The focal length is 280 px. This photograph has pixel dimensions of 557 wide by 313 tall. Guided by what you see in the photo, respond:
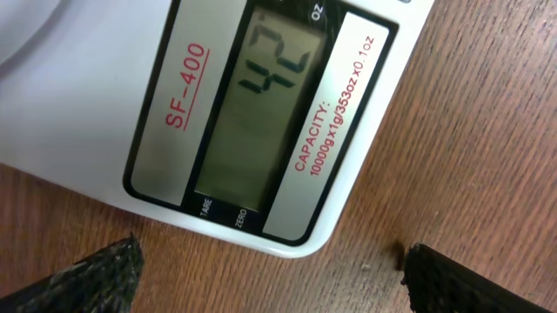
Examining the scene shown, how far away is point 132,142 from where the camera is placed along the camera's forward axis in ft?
0.246

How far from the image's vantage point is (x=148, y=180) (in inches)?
3.04

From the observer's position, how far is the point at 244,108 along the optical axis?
0.076 m

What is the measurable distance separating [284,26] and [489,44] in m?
0.065

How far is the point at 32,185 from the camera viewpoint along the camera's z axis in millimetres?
104

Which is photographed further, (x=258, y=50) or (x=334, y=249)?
(x=334, y=249)

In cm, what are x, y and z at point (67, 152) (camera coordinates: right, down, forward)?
(-5.8, -0.1, 7.6)

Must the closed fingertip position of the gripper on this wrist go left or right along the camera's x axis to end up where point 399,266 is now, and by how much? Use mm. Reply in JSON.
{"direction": "right", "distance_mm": 44}

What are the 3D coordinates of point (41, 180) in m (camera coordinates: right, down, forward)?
(-0.088, 0.009, 0.104)

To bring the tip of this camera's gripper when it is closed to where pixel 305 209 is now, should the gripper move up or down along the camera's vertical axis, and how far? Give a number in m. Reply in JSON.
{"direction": "up", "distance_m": 0.018}

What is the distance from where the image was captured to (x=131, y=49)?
7.0cm

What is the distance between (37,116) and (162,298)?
0.077 m

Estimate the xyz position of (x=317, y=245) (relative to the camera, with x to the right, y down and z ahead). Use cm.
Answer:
(1.2, 2.7, 8.6)

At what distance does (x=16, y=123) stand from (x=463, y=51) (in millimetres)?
130

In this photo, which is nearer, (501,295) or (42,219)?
(501,295)

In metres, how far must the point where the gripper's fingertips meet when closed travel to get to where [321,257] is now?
0.018

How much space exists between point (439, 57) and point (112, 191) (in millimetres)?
105

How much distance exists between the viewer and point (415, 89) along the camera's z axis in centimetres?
9.0

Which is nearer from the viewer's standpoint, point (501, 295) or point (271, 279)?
point (501, 295)

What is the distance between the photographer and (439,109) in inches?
3.55

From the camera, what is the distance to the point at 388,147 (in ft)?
0.306

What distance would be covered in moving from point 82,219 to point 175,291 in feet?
0.146

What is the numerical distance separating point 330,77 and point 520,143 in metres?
0.068

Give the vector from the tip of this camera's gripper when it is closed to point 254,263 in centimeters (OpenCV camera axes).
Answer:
(-0.8, 0.5, 0.9)

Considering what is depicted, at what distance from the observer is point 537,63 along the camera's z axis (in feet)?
0.282
